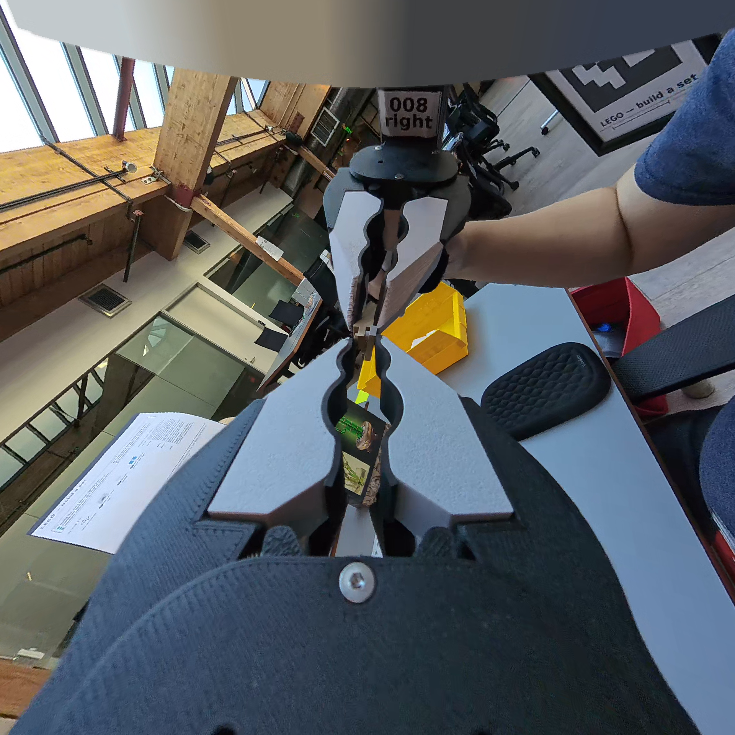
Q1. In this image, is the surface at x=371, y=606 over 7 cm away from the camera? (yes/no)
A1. no

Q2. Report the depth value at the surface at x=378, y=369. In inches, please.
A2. around 4.9 in

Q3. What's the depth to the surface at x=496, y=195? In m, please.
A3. around 1.900 m

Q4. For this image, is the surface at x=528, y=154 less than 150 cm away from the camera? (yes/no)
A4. no

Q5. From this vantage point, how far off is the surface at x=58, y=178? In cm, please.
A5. around 331.2 cm

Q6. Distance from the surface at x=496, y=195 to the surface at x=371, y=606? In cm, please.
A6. around 229.3 cm

